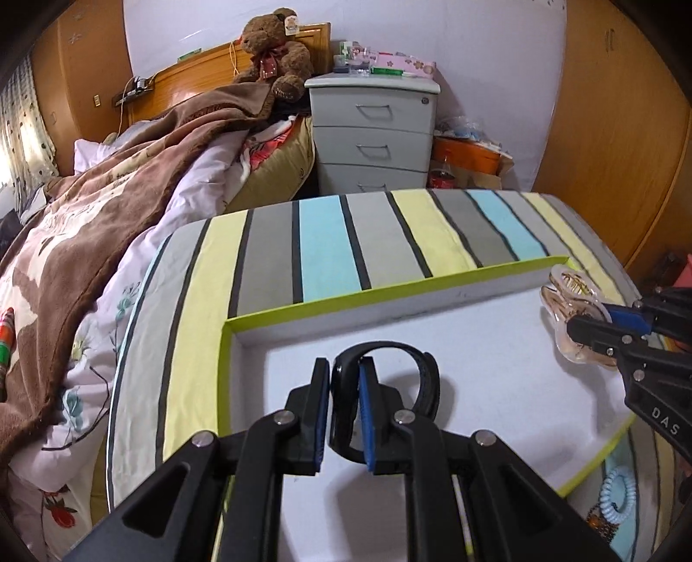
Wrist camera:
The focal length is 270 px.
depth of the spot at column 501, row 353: 0.159 m
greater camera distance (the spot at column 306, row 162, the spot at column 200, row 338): the spot at column 306, row 162
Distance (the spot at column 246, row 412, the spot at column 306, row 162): 0.830 m
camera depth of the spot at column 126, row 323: 0.277 m
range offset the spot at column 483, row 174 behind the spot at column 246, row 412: 0.774 m
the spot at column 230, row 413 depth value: 0.125 m
